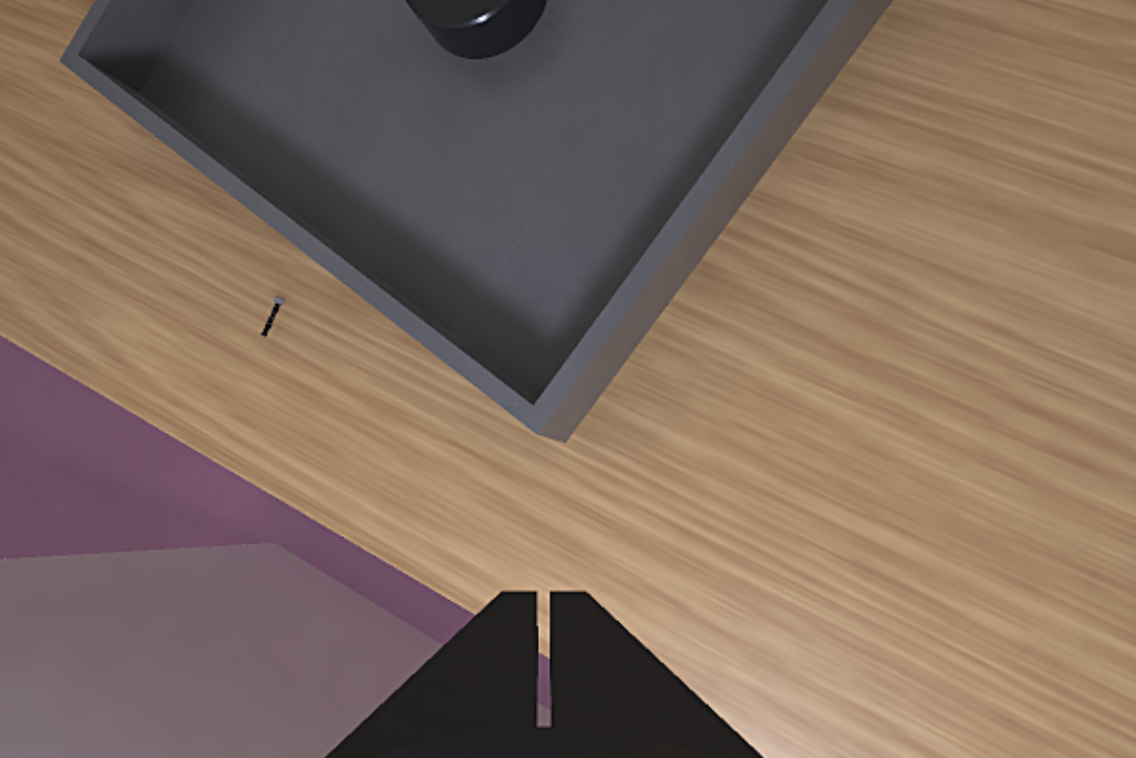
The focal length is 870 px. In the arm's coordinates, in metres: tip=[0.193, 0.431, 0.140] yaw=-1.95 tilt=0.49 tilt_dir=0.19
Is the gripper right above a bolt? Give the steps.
Bolt: pixel (270, 321)
Where the gripper would land: (693, 556)
Offset right in the image ≈ -0.190 m
Offset up in the image ≈ 0.105 m
Image right, in the arm's axes = (cos(yaw), sin(yaw)) = (cos(-1.95), sin(-1.95)) = (-0.370, -0.929)
Image up, in the arm's axes = (-sin(yaw), cos(yaw)) = (0.929, -0.370)
Move = offset right × image right + offset up × image up = -0.190 × (-0.370, -0.929) + 0.105 × (0.929, -0.370) = (0.168, 0.138) m
Target = tip + move = (0.193, 0.431) + (0.168, 0.138) = (0.361, 0.569) m
Length of the move = √(0.168² + 0.138²) = 0.217 m
Lined up (within 0.02 m)? 0.217 ≥ 0.02, so no
